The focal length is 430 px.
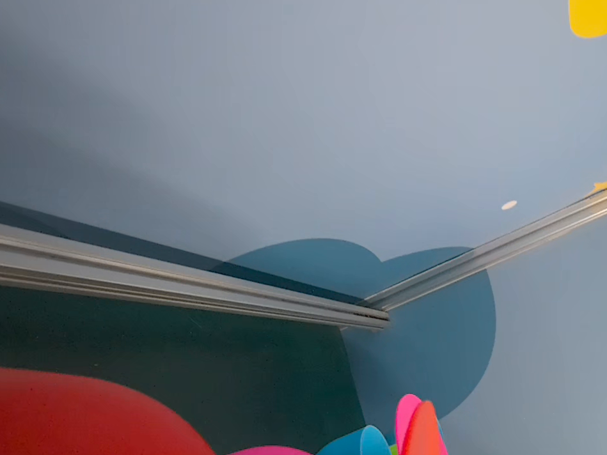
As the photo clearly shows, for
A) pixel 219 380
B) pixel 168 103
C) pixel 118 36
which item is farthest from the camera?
pixel 219 380

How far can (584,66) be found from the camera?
36.9 cm

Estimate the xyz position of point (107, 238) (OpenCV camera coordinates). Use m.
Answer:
(-0.173, 0.015, 0.443)

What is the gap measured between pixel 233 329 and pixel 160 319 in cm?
11.8

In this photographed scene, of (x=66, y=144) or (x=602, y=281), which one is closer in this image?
(x=66, y=144)

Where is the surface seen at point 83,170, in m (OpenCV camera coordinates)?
(-0.150, -0.033, 0.354)

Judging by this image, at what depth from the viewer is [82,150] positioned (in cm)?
33.5

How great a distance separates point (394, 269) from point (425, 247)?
8.6cm

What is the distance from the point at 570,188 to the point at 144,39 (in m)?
0.61

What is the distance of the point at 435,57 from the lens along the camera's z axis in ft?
1.07

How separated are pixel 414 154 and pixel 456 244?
350 millimetres

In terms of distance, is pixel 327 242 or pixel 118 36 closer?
pixel 118 36

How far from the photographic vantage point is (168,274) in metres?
0.45

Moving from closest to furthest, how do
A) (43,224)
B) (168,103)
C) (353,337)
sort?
(168,103), (43,224), (353,337)

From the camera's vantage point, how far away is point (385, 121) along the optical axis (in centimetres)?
37.9

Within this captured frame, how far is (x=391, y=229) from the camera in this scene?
604 mm

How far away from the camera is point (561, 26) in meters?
0.32

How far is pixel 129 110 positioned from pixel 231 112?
0.06 meters

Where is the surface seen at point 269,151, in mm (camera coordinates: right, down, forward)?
(-24, -54, 382)

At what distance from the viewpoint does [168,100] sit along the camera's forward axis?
12.28 inches

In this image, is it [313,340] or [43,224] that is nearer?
[43,224]

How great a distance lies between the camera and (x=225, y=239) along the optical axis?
1.651 feet

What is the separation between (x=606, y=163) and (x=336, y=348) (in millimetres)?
543
